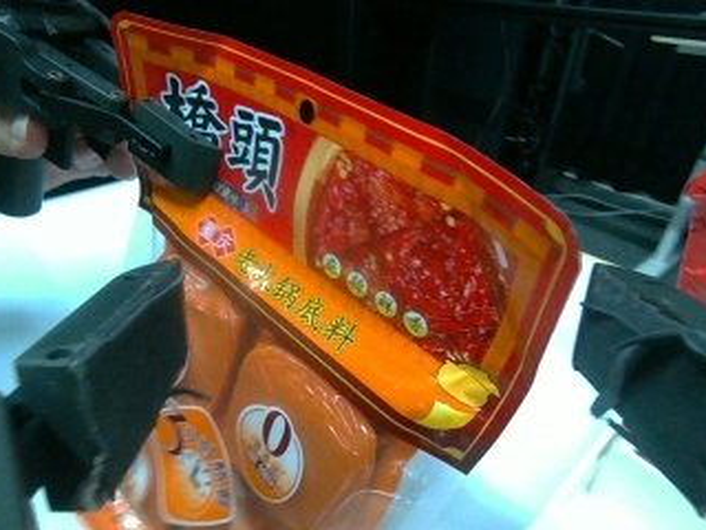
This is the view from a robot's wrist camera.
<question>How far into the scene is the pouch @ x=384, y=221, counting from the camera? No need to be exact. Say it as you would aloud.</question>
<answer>one hundred fifty-three millimetres</answer>
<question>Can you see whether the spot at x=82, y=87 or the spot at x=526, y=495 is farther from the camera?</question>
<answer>the spot at x=526, y=495</answer>
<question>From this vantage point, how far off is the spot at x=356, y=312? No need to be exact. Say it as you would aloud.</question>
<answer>one hundred sixty-eight millimetres</answer>
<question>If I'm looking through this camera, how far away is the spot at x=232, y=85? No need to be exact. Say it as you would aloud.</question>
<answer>one hundred sixty-eight millimetres</answer>
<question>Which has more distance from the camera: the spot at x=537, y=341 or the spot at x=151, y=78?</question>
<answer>the spot at x=151, y=78</answer>
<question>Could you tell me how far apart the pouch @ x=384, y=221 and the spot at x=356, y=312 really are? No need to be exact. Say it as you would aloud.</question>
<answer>thirty-five millimetres</answer>
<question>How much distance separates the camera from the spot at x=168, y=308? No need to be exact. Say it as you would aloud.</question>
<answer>eighty-three millimetres</answer>
